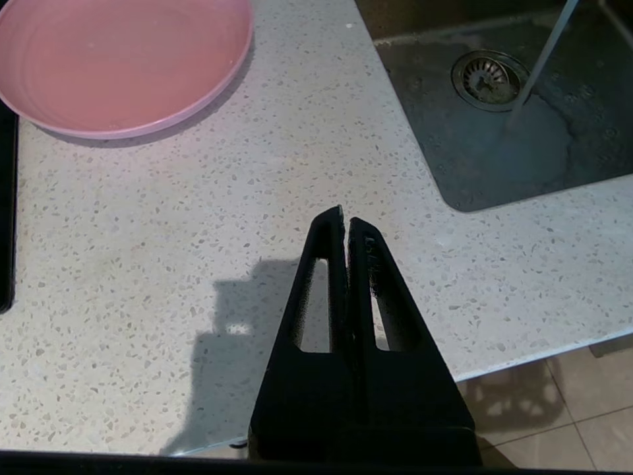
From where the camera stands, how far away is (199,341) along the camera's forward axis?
0.795 feet

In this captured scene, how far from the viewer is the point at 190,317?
0.25 meters

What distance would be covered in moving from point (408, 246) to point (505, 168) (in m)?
0.36

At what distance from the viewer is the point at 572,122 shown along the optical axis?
0.60m

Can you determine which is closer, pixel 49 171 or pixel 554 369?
pixel 49 171

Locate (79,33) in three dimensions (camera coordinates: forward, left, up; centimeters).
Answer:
(34.5, 19.4, 16.7)

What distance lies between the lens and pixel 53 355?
23.5 cm

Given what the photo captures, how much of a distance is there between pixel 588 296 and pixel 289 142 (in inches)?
8.46

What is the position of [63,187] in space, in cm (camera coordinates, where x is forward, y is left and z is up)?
(28.1, 17.0, 3.3)

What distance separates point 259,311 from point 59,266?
0.13 m

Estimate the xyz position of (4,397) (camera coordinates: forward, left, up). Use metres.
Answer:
(0.225, 0.171, -0.087)

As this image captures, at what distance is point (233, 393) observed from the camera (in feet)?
0.76

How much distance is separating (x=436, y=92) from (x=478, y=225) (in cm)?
39.3

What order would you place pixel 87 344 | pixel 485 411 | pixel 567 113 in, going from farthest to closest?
1. pixel 485 411
2. pixel 567 113
3. pixel 87 344

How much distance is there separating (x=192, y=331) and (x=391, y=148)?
0.18 m

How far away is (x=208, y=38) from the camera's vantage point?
341mm

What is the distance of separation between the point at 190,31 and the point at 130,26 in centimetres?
5.2

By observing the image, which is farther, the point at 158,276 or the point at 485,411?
the point at 485,411

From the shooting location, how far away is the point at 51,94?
0.31 metres

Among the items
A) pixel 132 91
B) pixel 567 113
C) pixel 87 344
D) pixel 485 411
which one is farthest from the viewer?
pixel 485 411

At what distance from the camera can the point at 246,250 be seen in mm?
268

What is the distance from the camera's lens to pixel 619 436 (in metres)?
0.95

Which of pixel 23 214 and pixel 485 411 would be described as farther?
pixel 485 411
